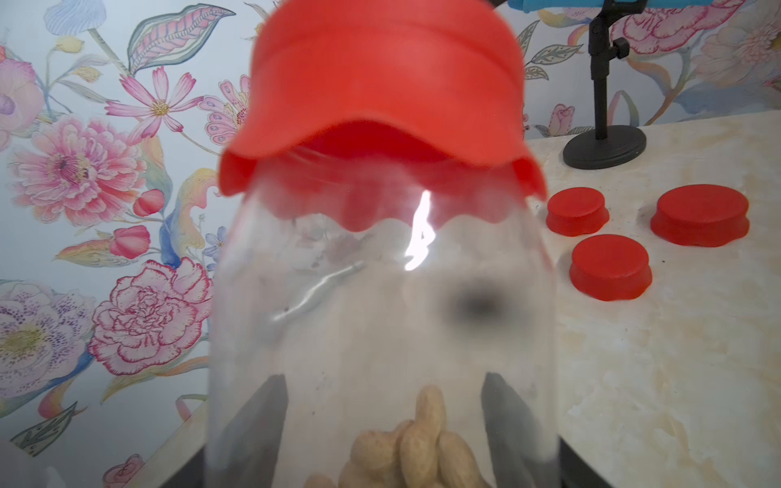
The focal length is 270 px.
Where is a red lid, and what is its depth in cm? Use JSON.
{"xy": [608, 270], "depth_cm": 28.6}
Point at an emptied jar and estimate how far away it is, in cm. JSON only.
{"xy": [429, 373], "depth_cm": 19.2}
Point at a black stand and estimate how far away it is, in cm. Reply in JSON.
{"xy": [606, 146], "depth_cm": 45.5}
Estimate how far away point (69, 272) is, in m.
0.33
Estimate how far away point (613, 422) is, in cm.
22.0
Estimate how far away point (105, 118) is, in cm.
33.7
